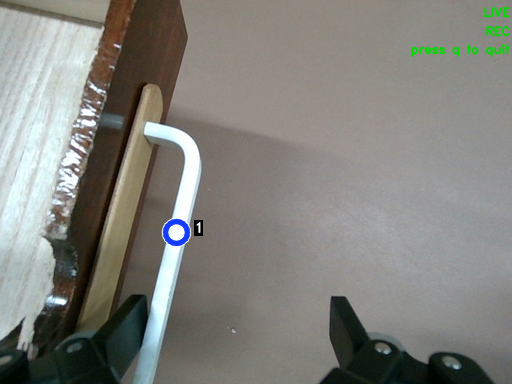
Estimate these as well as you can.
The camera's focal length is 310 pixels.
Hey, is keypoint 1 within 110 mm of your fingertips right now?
yes
